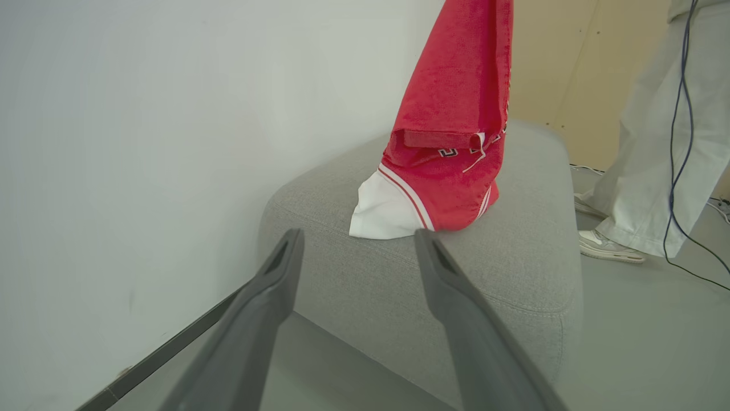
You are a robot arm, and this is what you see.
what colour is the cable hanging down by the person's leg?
the cable looks black.
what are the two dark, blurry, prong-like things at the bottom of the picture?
gripper fingers
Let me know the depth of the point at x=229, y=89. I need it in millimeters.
Depth: 479 mm.
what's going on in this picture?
a gripper is pointed at a padded grey seat with a red and white piece of fabric on it, while someone in pale trousers stands off to the right.
